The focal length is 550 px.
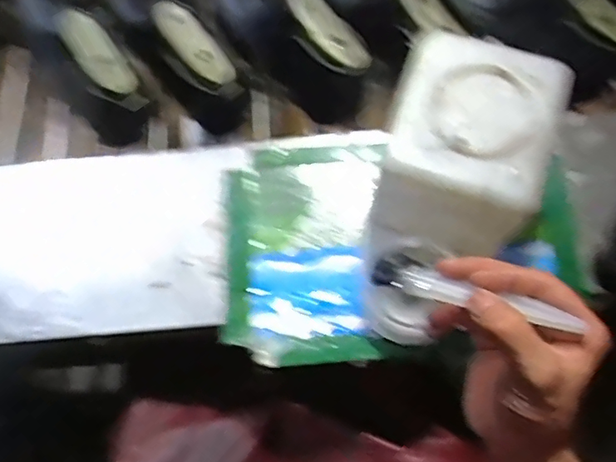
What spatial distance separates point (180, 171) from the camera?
636 millimetres

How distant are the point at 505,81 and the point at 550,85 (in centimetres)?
3.6

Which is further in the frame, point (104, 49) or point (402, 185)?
point (104, 49)

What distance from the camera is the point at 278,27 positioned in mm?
651

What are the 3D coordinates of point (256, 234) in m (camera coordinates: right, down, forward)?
(-0.056, 0.004, 0.597)

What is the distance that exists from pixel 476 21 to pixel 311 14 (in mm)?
273

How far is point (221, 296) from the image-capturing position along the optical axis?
0.573 meters

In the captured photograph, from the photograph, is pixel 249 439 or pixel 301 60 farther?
pixel 301 60

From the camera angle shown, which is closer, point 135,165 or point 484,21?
point 135,165

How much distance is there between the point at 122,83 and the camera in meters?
0.605

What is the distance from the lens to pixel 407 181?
454 mm

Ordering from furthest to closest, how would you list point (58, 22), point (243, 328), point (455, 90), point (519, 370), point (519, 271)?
point (58, 22), point (243, 328), point (455, 90), point (519, 271), point (519, 370)

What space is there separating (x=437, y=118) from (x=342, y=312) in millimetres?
223

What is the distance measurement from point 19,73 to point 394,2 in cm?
51.4

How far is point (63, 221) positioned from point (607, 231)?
60.8 cm

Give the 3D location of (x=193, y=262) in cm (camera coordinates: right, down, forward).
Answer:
(-12.5, 3.4, 59.3)

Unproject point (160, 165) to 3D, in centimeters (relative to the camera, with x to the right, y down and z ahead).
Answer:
(-17.5, -7.7, 64.6)

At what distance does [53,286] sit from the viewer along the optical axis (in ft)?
1.993

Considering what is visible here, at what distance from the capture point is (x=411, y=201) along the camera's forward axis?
1.566 feet

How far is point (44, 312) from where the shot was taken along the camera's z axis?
1.935ft

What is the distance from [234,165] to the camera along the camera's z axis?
62.2 centimetres

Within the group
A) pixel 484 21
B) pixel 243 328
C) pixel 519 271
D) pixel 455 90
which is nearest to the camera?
pixel 519 271

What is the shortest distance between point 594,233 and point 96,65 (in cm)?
57.1
